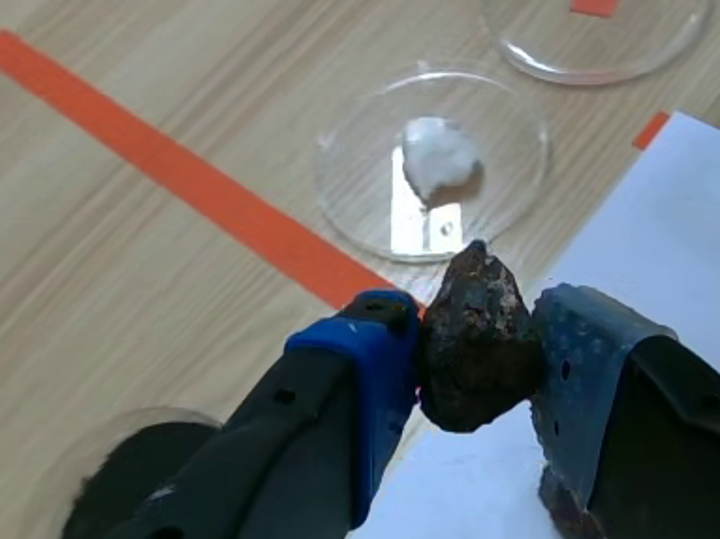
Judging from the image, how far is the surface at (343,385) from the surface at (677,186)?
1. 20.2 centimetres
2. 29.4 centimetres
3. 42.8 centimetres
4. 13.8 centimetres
1
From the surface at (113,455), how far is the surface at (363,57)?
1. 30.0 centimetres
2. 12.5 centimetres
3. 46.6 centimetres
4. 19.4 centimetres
4
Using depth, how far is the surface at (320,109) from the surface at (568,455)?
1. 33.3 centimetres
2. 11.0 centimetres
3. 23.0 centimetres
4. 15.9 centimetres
3
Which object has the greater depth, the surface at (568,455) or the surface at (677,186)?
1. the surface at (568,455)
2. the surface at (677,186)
2
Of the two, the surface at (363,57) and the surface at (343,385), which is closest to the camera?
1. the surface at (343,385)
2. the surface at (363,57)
1
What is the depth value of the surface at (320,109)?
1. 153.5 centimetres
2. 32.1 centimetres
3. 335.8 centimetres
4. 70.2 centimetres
2
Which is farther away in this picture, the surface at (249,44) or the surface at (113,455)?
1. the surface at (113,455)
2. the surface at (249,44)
2
